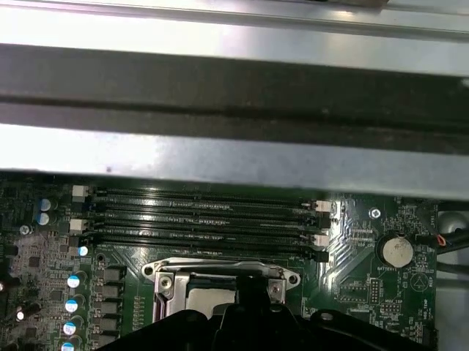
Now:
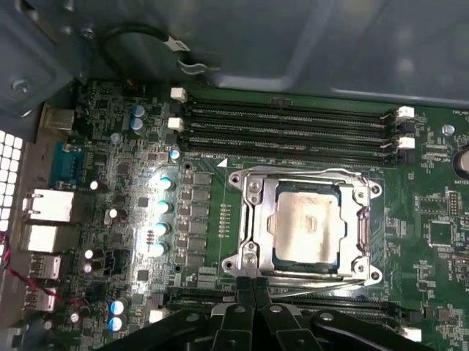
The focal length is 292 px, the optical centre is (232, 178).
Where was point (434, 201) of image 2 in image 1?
[354, 289]
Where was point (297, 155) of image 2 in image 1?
[213, 245]
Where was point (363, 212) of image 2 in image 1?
hidden
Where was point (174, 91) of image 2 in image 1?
[76, 189]
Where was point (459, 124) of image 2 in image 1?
[387, 207]
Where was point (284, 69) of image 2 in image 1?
hidden
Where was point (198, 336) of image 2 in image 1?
on the gripper
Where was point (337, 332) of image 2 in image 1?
on the gripper
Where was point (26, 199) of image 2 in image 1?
out of view
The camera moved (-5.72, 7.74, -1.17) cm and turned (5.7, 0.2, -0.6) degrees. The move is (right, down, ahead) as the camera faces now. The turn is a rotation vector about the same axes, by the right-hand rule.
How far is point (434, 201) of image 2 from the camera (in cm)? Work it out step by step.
Same point in image 1: (354, 289)
Lens distortion: small
Corrected for the turn = (354, 289) rotated by (-5.7, -0.2, 0.6) degrees = (357, 325)
Parallax in y = 325 - 201 = 124 px
Pixels from centre = 325 - 178 = 147 px
Depth = (focal length × move down - pixels from centre × move ahead) / parallax = (292 × 7.74 - 147 × (-1.17)) / 124 = (2260.08 - (-171.99)) / 124 = 2432.07 / 124 = 19.6 cm
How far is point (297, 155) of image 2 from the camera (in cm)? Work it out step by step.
Same point in image 1: (213, 245)
Lens distortion: small
Corrected for the turn = (213, 245) rotated by (-5.7, -0.2, 0.6) degrees = (211, 276)
Parallax in y = 276 - 155 = 121 px
Pixels from centre = 276 - 178 = 98 px
Depth = (focal length × move down - pixels from centre × move ahead) / parallax = (292 × 7.74 - 98 × (-1.17)) / 121 = (2260.08 - (-114.66)) / 121 = 2374.74 / 121 = 19.6 cm
